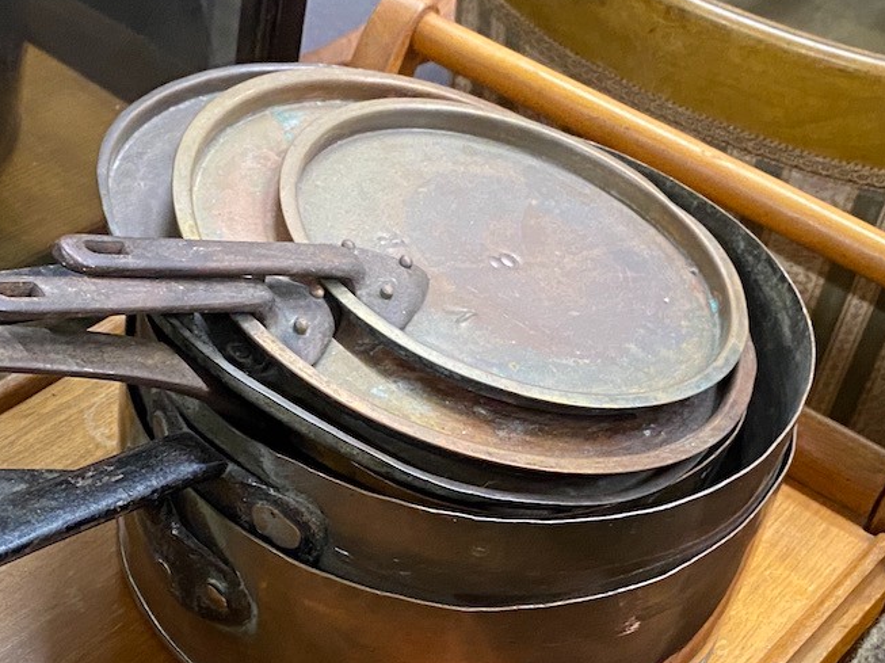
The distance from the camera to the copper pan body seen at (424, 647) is 84.6 cm.
